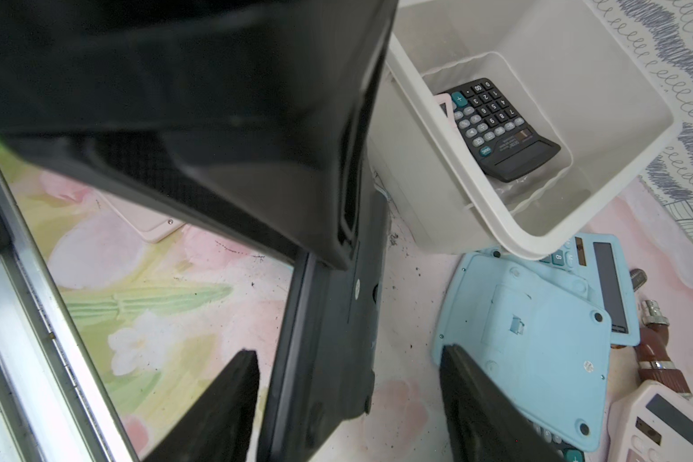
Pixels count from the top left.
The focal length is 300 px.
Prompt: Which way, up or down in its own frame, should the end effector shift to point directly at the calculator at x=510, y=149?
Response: down

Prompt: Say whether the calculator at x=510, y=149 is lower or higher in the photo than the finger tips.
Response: higher

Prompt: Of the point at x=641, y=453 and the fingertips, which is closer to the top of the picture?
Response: the fingertips

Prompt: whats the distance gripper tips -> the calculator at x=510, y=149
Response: approximately 36.8 cm

